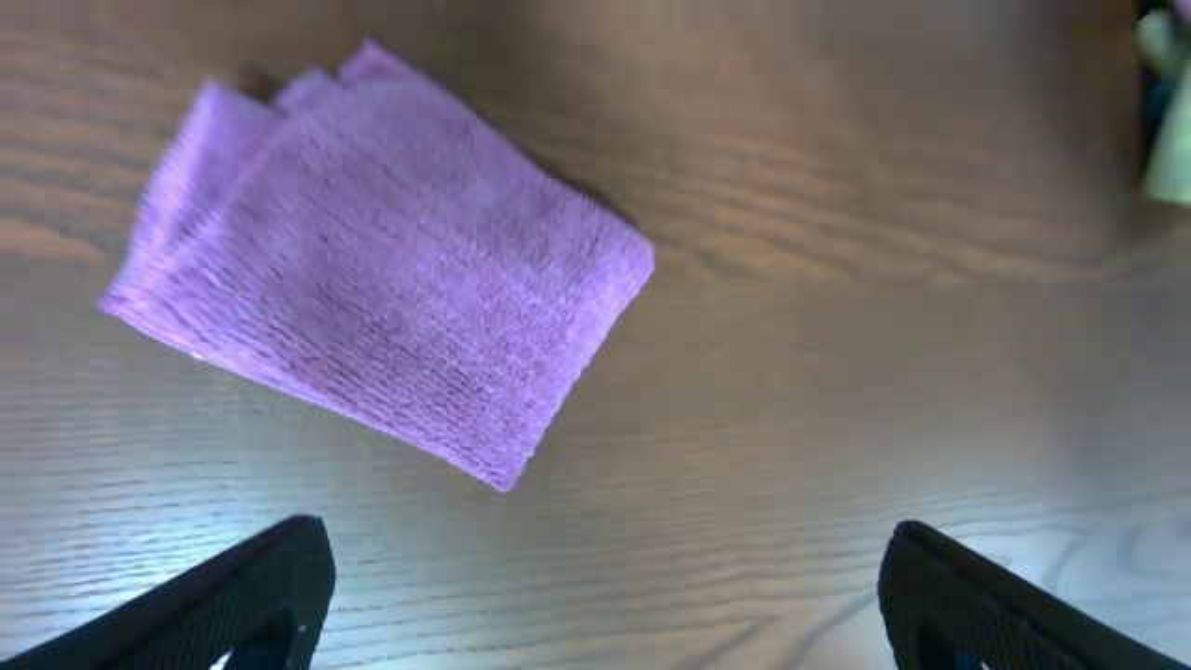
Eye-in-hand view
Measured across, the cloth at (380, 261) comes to 15.8 centimetres.
